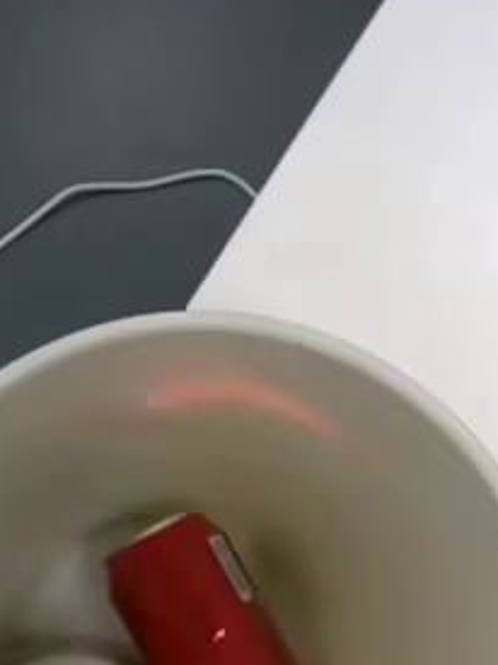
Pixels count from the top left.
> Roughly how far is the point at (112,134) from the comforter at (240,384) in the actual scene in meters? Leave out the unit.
Not visible
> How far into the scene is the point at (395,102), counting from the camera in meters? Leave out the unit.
0.623
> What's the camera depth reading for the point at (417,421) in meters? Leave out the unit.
0.297
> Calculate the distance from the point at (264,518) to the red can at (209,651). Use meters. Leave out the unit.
0.064
